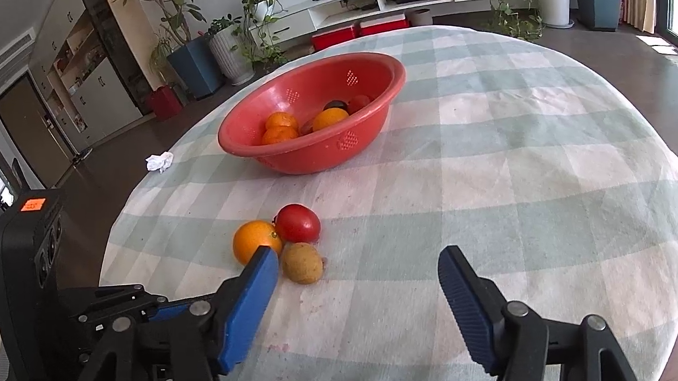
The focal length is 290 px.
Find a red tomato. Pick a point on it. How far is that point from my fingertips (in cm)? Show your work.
Where the fingertips would meet: at (358, 255), depth ≈ 12.9 cm
Red tomato: at (297, 223), depth ≈ 20.2 cm
Ahead = object depth - fingertip depth = 20.2 - 12.9 = 7.3 cm
Right of the fingertips ≈ -4.2 cm
Down from the fingertips ≈ -0.2 cm
Total distance = sqrt(ahead^2 + right^2 + down^2) = sqrt(7.3^2 + (-4.2)^2 + (-0.2)^2) = 8.4 cm
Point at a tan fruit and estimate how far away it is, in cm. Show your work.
Position in the image: (303, 262)
Edges: (302, 242), (302, 284)
Size in pixels = 284 - 242 = 42 px
Real size ≈ 2.7 cm
Distance = focal length * real size / size in pixels = 290 * 2.7 / 42 = 18.6 cm
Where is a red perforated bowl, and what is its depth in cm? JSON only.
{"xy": [300, 92], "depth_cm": 36.0}
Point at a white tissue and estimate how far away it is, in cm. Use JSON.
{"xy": [156, 163], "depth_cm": 38.2}
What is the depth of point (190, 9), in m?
1.94
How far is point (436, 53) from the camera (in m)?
0.41
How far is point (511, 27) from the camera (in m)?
1.46
